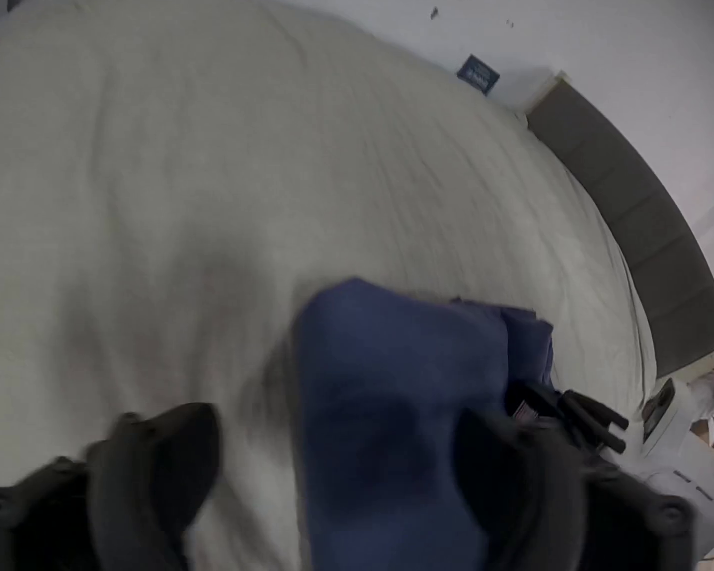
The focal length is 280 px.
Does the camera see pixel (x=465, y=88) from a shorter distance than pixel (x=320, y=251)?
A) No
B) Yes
A

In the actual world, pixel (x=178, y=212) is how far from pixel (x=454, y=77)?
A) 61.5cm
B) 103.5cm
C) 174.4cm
B

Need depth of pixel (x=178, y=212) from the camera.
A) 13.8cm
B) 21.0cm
A

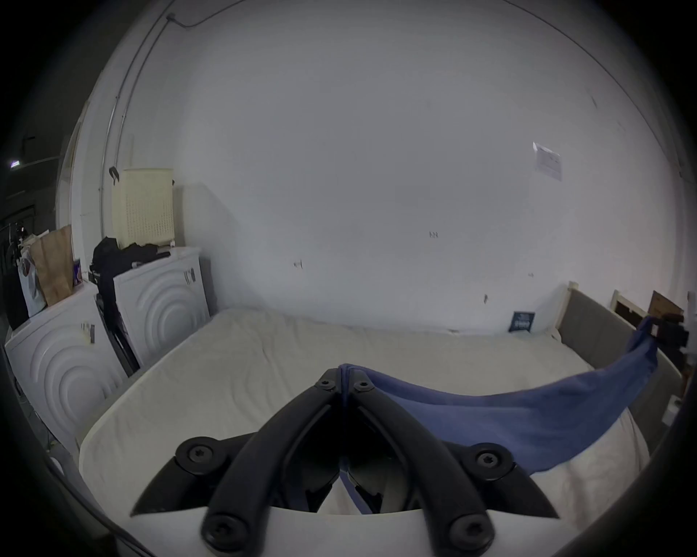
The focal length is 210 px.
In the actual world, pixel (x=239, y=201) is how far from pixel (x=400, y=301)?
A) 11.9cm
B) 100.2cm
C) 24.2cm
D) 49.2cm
B

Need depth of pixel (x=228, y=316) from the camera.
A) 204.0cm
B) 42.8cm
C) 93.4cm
C

